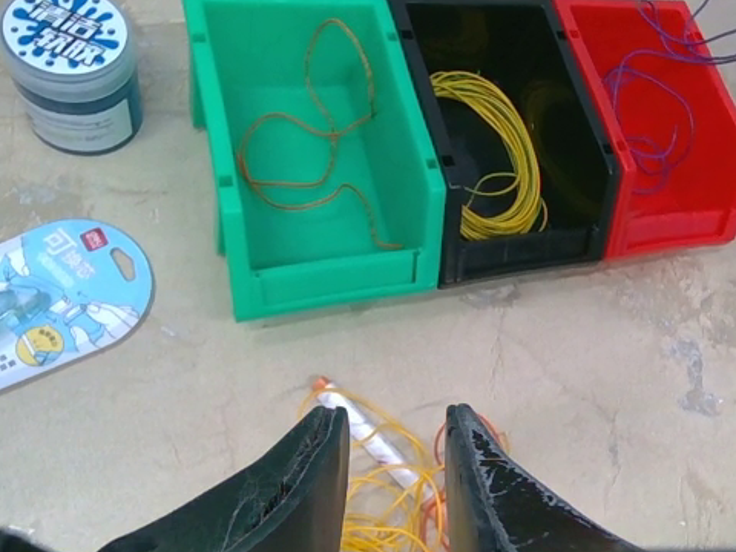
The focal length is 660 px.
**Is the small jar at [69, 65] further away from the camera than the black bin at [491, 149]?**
no

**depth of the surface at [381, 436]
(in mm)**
around 380mm

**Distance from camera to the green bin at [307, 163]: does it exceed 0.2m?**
yes

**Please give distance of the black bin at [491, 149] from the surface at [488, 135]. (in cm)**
around 1.2cm

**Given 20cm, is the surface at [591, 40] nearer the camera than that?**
no

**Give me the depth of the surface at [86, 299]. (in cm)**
around 37.7cm

